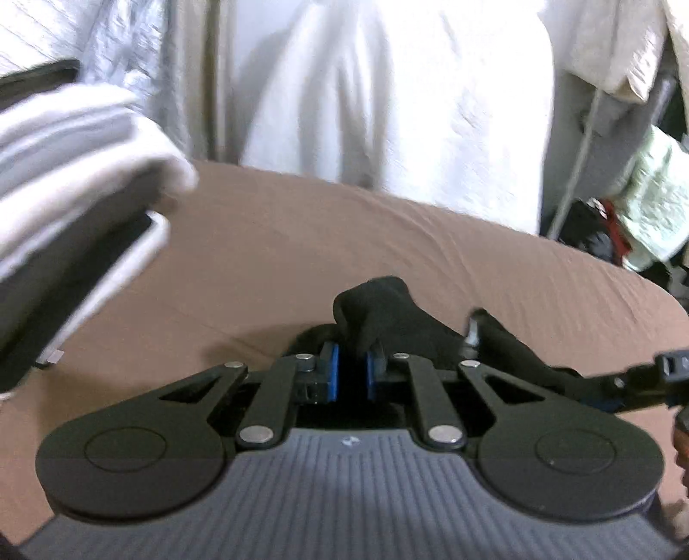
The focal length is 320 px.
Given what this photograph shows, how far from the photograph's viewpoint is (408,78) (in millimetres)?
641

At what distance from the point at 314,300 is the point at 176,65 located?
100.1cm

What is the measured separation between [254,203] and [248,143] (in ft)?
1.33

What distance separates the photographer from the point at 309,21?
64.2 centimetres

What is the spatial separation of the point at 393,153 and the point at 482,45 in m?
0.40

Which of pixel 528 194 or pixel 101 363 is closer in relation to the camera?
pixel 101 363

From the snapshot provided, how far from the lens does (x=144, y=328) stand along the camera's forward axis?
308 millimetres

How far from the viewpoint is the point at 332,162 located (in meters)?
0.81

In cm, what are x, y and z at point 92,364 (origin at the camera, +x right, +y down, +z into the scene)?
(-26.9, 8.1, 25.5)

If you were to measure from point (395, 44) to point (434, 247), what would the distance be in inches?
20.95

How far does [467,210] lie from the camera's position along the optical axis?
0.77 m

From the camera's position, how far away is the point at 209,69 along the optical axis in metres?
0.89

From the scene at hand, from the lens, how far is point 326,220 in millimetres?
525

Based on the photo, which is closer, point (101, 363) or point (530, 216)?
point (101, 363)

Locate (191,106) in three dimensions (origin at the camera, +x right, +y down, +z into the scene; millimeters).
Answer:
(-555, -647, 916)

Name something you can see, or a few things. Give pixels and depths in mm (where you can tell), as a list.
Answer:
- brown sheet [301,241]: 473 mm
- crumpled black garment [387,314]

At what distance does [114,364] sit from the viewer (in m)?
0.26

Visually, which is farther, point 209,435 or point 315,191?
point 315,191
